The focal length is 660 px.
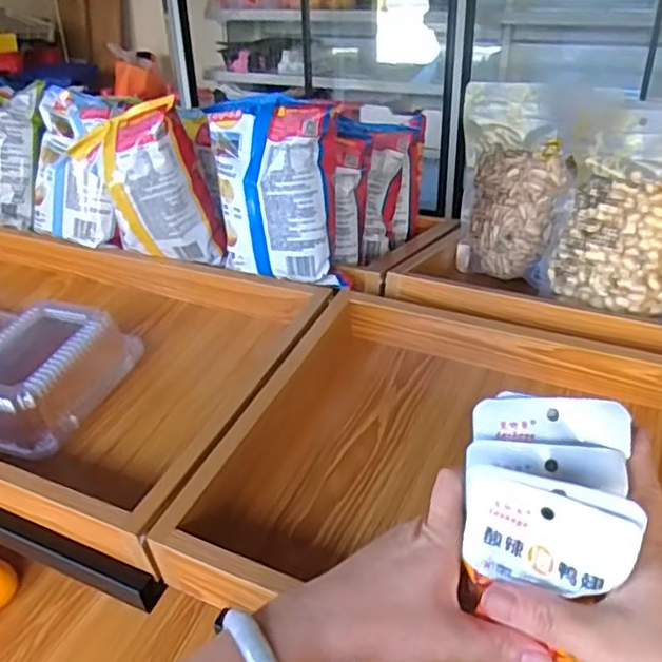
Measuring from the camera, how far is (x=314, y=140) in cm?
63.7

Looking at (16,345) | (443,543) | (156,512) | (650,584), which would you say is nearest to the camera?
(650,584)

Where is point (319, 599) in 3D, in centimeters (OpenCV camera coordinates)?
(-0.6, 15.2, 37.1)

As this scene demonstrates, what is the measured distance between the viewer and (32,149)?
2.839ft

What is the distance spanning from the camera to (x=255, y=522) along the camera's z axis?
52.4 centimetres

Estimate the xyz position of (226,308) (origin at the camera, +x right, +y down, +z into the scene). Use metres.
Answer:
(-0.124, -0.027, 0.776)

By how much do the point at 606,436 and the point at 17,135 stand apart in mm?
805

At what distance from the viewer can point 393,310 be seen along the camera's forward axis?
663 mm

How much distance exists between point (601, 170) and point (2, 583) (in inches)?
37.40

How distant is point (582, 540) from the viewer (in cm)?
33.5

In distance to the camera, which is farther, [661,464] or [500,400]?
[661,464]

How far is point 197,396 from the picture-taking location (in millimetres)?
656

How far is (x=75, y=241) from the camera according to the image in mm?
821

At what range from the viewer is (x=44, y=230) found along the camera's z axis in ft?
2.754

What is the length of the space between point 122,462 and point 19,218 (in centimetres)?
45.2

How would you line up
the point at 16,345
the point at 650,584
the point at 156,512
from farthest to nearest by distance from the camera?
1. the point at 16,345
2. the point at 156,512
3. the point at 650,584

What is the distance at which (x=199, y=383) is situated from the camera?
26.53 inches

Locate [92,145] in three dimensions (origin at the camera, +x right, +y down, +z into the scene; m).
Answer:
(-0.264, -0.204, 0.724)

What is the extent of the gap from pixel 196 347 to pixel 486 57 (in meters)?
2.375

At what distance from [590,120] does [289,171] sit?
322 mm

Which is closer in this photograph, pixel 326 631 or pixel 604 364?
pixel 326 631

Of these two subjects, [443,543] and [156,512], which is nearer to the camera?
[443,543]

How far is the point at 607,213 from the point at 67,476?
583 mm
